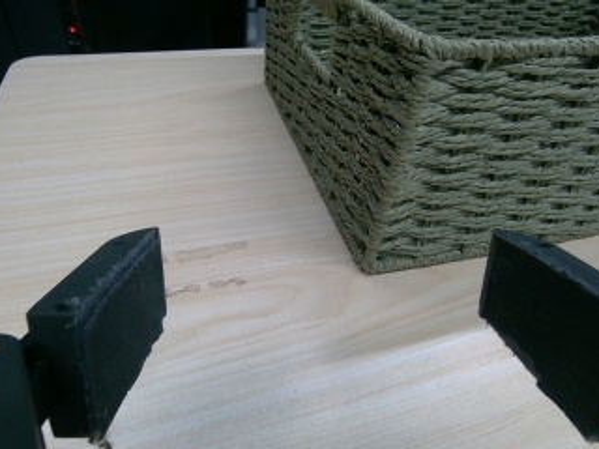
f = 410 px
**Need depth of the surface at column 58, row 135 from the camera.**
31 cm

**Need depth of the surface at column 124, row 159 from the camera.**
29 cm

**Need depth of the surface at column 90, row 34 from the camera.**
117 cm

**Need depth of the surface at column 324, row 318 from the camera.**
21 cm

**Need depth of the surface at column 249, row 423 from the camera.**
17 cm

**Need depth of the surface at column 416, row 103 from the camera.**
17 cm

